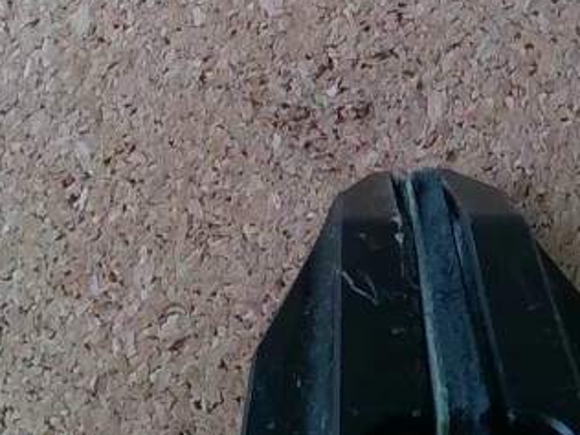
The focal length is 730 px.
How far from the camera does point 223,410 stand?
103 millimetres

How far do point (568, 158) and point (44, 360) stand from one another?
0.08 metres

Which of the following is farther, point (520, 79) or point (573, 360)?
point (520, 79)

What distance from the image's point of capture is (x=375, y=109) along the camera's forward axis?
110mm

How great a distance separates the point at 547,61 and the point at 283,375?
67 millimetres

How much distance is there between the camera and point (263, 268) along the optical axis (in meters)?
0.11

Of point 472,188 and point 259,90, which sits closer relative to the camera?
point 472,188

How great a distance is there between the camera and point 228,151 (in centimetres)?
11.3

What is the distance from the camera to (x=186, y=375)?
4.16 inches

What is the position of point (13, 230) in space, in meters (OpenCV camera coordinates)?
(-0.043, 0.002, 0.116)

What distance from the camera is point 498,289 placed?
68 mm

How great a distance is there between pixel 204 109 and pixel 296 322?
50 millimetres

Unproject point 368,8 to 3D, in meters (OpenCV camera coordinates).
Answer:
(0.013, -0.034, 0.114)

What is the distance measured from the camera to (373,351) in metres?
0.06

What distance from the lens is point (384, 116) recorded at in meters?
0.11

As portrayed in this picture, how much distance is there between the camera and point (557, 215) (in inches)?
3.98

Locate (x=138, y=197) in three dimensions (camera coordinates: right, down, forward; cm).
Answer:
(-2.3, -0.3, 11.4)

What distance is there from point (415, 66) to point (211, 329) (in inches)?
1.96

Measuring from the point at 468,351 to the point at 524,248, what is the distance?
16 millimetres

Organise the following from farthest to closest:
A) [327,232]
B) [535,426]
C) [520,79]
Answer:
[520,79], [327,232], [535,426]

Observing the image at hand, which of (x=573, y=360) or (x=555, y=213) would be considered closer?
(x=573, y=360)

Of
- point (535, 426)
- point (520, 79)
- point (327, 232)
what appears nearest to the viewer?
point (535, 426)

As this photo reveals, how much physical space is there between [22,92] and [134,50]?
0.02 metres
